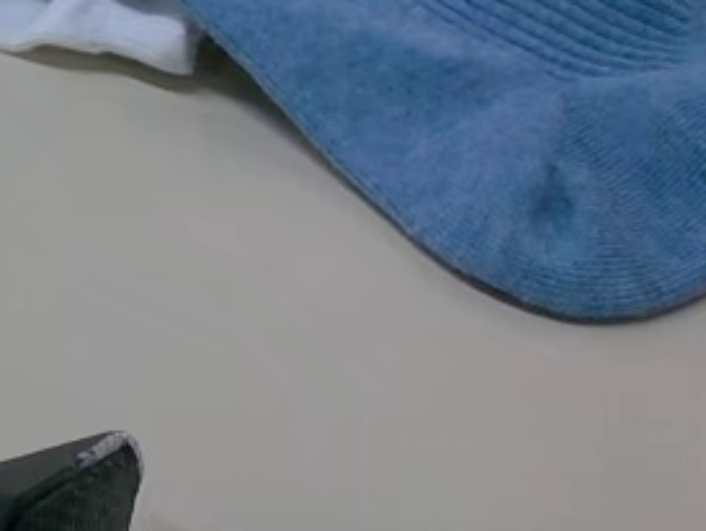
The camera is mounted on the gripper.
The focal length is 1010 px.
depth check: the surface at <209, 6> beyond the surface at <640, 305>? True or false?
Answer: True
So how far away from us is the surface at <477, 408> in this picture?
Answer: 133 millimeters
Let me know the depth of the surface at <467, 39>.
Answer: 195 millimeters
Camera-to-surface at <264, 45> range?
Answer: 182 millimeters
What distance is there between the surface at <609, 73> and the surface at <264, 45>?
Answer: 64 millimeters
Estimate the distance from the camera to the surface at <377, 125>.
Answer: 177 millimeters
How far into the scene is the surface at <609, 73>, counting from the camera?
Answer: 190 millimeters
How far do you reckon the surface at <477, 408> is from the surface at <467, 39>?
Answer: 88 millimeters
